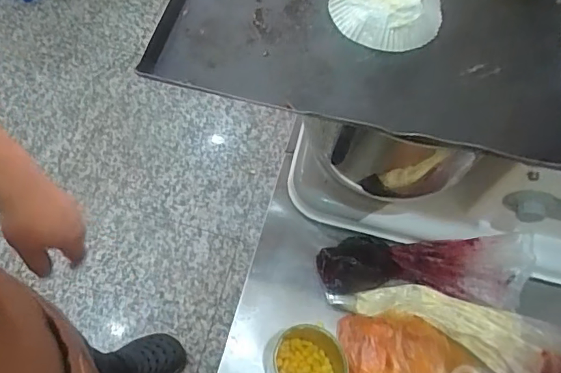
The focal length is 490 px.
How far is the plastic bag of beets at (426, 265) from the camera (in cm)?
59.9
